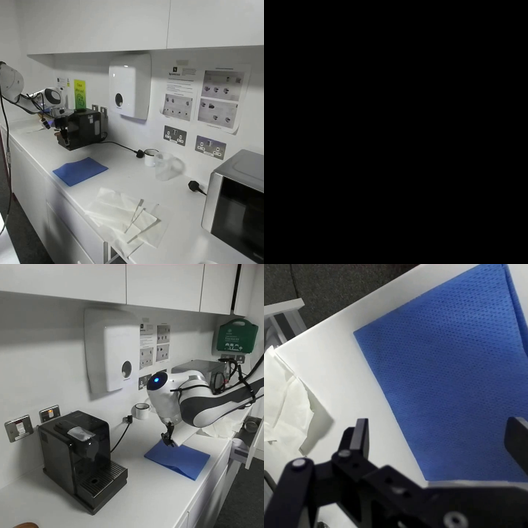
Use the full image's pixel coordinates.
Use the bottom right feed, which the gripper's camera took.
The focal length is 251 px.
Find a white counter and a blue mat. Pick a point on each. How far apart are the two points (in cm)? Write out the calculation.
White counter: at (328, 363), depth ≈ 39.7 cm
Blue mat: at (449, 374), depth ≈ 29.2 cm
Difference in the image plane ≈ 16.7 cm
Depth difference = 39.7 - 29.2 = 10.5 cm
Total distance = √(difference in the image plane² + depth difference²) = √(16.7² + 10.5²) = 19.7 cm
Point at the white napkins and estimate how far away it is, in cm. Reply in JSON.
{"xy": [273, 400], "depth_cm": 51.8}
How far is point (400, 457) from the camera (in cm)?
40.9
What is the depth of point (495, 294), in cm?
22.8
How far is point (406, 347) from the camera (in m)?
0.306
